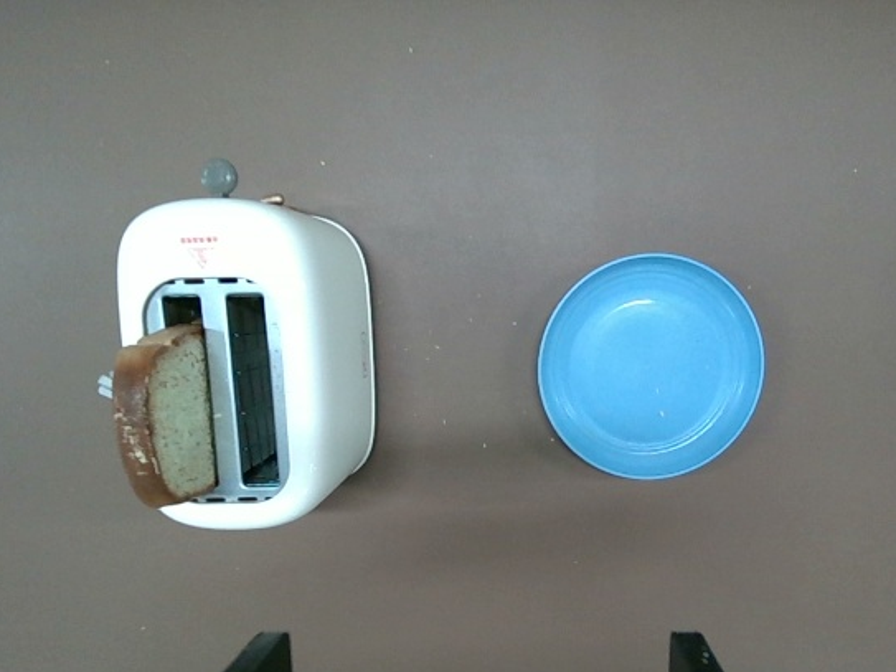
Query: A hand reaching in from which edge of the photo is more likely to knock the toaster, left or right?
[A] right
[B] left
Result: [B] left
Query: From the point of view of a person staring straight into this camera, is the toaster toward their right or left?
[A] left
[B] right
Result: [B] right
Query: Pushing it toward the image centre, which direction does the blue plate located at [652, 347] go: right or left?
[A] left
[B] right
Result: [A] left
